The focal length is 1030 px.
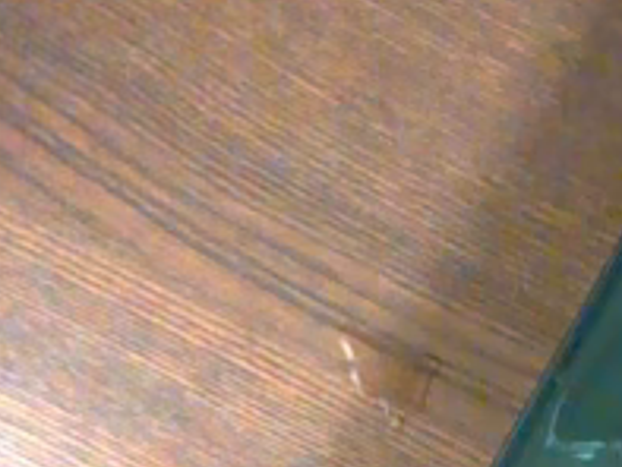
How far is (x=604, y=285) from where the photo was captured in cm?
28.2

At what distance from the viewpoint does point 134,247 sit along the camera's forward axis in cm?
32.3

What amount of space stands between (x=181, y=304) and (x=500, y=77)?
114mm

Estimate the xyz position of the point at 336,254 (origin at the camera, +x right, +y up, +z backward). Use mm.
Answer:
(9, -6, -311)

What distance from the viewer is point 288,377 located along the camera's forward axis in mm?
312

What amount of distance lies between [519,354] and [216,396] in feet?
0.289

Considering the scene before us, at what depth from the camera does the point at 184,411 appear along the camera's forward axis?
0.318 metres

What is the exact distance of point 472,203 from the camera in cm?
30.4

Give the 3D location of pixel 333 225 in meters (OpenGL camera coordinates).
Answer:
(0.008, 0.002, -0.312)

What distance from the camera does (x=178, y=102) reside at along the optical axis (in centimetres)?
32.2

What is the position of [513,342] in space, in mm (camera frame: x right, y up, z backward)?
(59, -32, -300)

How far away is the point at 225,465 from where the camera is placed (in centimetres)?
31.5

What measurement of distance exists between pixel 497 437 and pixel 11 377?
5.52 inches

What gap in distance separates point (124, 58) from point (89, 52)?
1.0 centimetres

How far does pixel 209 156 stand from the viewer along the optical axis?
0.319 metres

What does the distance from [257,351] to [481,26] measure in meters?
0.116

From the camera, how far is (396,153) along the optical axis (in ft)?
1.014
